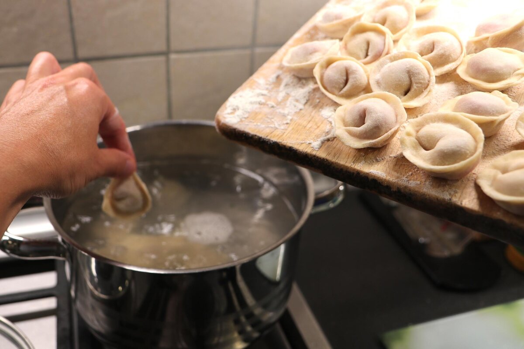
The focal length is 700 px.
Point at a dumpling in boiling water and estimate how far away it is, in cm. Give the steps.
Pixel: (126, 197)
Endpoints: (102, 204), (149, 192)
Size in the image = sqrt((149 - 102)**2 + (204 - 192)**2) = 49 px
Physical size ~ 4.3 cm
Distance = focal length * physical size / size in the image = 700 * 4.3 / 49 = 61.4 cm
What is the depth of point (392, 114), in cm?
49.1
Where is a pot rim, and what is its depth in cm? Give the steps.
Pixel: (192, 270)
Endpoints: (54, 226), (311, 207)
Size in the image = sqrt((311 - 54)**2 + (226 - 207)**2) = 258 px
Physical size ~ 20.2 cm
Distance = focal length * physical size / size in the image = 700 * 20.2 / 258 = 54.8 cm
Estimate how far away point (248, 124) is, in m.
0.522
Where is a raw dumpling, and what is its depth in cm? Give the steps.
Pixel: (443, 144)
Endpoints: (400, 138), (481, 151)
Size in the image = sqrt((481 - 400)**2 + (151 - 138)**2) = 82 px
Physical size ~ 5.5 cm
Distance = focal length * physical size / size in the image = 700 * 5.5 / 82 = 47.0 cm
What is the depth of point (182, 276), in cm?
51.0
